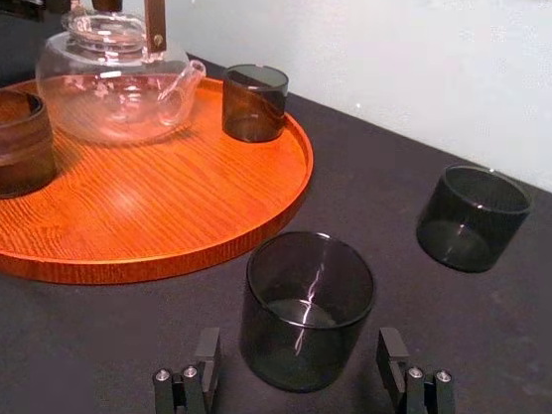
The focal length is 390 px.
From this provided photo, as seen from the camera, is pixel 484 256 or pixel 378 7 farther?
pixel 378 7

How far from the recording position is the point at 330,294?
23.3 cm

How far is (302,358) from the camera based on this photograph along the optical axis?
18.1cm

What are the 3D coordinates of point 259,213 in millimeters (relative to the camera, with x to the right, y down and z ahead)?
(-13, 6, 315)

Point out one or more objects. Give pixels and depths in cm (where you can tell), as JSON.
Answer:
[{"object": "glass", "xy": [307, 306]}, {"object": "tray", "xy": [165, 216], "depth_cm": 29.9}, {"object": "table", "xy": [522, 354], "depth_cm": 23.5}]

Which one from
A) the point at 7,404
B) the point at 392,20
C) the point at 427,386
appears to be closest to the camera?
the point at 427,386

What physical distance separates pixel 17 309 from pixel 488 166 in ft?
1.545

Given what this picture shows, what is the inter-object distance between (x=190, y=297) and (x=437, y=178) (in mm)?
286

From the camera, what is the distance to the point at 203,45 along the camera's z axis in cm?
62.7

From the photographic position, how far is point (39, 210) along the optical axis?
0.288m

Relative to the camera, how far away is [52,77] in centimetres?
33.9

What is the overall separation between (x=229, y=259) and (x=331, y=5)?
1.195 feet

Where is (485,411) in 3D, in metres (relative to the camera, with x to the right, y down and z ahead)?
(0.113, 0.111, 0.202)

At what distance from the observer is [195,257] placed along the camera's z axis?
255 mm

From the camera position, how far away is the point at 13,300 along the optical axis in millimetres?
229

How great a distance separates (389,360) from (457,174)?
0.676 ft

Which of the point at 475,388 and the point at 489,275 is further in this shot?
the point at 489,275

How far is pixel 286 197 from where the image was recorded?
1.105 feet
